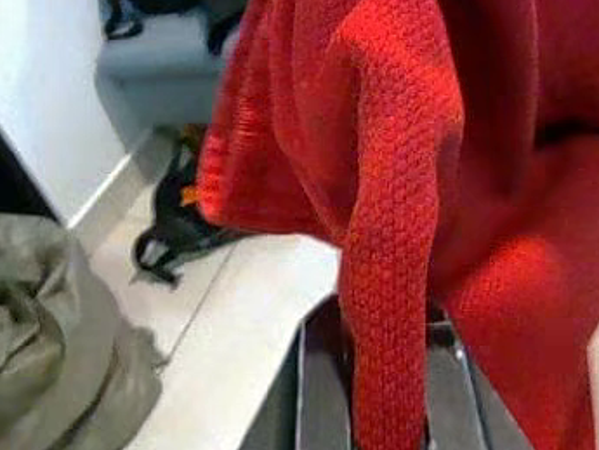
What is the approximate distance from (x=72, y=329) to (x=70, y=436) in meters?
0.18

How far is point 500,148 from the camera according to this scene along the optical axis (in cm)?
11.2

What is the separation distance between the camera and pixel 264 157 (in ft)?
0.42

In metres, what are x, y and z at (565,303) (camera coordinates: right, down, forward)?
(0.048, 0.014, 0.125)

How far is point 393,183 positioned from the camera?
74 mm

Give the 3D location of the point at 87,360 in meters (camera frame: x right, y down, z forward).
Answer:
(-0.307, 0.197, 1.029)

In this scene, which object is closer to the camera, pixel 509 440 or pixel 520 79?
pixel 509 440

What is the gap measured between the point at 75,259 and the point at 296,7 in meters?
1.01

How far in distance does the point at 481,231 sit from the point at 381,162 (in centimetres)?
4.7

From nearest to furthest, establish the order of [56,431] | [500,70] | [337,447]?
[337,447] → [500,70] → [56,431]

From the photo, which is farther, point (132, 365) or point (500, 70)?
point (132, 365)

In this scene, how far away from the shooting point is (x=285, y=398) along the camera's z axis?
78 millimetres

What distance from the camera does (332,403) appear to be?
7.5 centimetres

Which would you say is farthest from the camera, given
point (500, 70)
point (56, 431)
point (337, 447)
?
point (56, 431)

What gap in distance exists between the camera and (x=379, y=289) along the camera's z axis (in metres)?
0.07

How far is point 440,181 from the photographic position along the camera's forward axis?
8.6 centimetres

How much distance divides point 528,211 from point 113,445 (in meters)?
1.09

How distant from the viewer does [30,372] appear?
0.96 metres

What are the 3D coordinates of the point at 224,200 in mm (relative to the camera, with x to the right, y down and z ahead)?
(-14, -5, 137)

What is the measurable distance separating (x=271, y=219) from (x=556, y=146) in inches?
2.30

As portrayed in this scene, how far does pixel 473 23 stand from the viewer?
0.321ft

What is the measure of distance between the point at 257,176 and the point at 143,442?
107.8cm

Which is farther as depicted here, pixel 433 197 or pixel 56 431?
pixel 56 431
